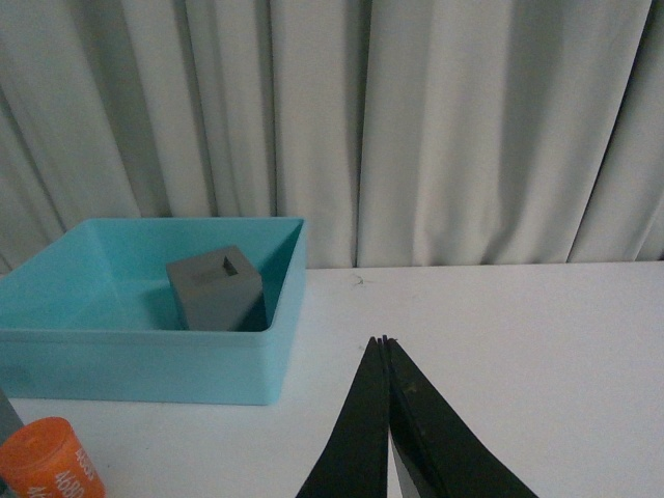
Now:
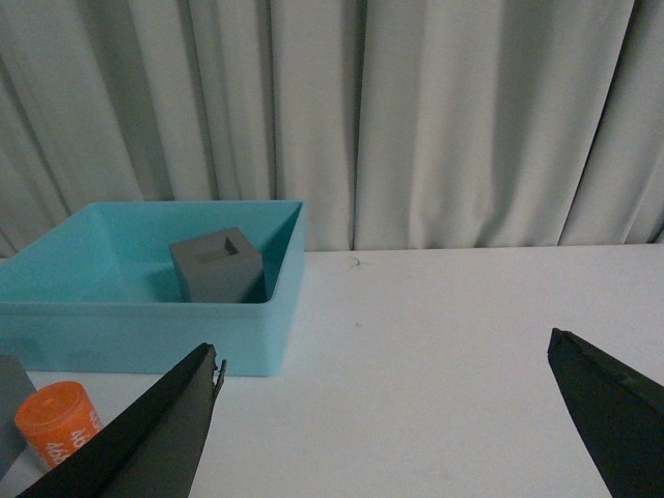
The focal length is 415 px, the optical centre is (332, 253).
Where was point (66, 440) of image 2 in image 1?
[50, 483]
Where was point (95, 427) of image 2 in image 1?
[82, 467]
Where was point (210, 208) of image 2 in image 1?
[208, 225]
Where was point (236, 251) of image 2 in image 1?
[234, 272]
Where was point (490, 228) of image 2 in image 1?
[497, 245]
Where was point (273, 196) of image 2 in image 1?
[273, 211]
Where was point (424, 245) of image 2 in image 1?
[429, 262]
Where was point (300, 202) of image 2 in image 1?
[301, 219]
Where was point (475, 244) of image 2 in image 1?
[481, 261]
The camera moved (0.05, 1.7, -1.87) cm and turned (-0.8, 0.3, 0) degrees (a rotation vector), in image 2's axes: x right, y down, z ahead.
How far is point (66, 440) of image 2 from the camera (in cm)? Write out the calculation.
Match in image 1: (50, 483)
Lens distortion: small
Without the rotation = (50, 483) rotated by (0.8, -0.3, 0) degrees = (49, 476)
Disparity in y = 476 - 440 = 36 px
Pixels from centre = 476 - 253 = 223 px
Depth = (focal length * move down - pixels from centre * move ahead) / disparity = (415 * 1.7 - 223 * (-1.87)) / 36 = (705.5 - (-417.01)) / 36 = 1122.51 / 36 = 31.2 cm
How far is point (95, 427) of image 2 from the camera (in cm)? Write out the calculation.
Match in image 1: (82, 467)
Lens distortion: small
Without the rotation = (82, 467) rotated by (0.8, -0.3, 0) degrees = (81, 460)
Disparity in y = 460 - 427 = 33 px
Pixels from centre = 460 - 253 = 207 px
Depth = (focal length * move down - pixels from centre * move ahead) / disparity = (415 * 1.7 - 207 * (-1.87)) / 33 = (705.5 - (-387.09)) / 33 = 1092.59 / 33 = 33.1 cm
